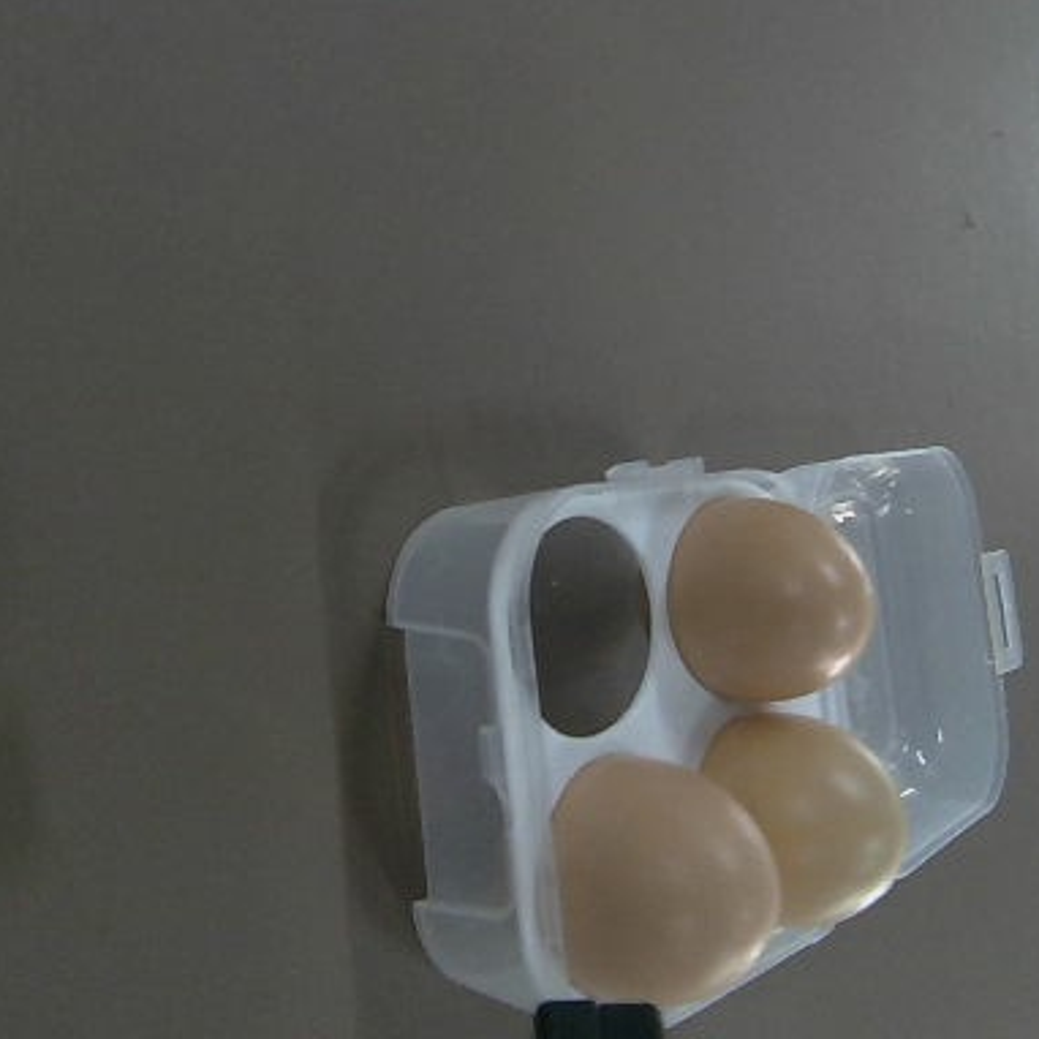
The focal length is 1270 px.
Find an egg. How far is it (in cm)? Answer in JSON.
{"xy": [667, 882], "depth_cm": 21.0}
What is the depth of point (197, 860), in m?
0.210
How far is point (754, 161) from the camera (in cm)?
36.2
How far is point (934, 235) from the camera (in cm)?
43.8
